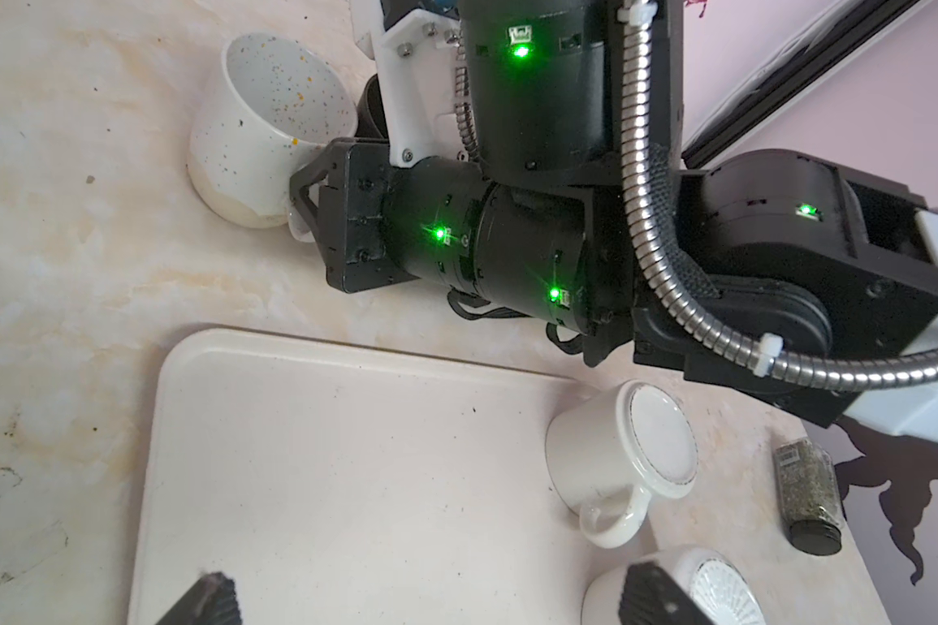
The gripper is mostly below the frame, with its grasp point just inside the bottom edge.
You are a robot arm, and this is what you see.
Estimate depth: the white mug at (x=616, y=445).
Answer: 38 cm
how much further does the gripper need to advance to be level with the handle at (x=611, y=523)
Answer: 21 cm
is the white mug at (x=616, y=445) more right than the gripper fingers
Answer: Yes
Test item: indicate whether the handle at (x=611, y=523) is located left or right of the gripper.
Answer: Right
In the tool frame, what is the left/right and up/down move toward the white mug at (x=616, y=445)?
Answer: Right by 13 cm, down by 17 cm
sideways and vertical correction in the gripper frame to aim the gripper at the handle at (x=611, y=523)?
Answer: Right by 13 cm, down by 21 cm
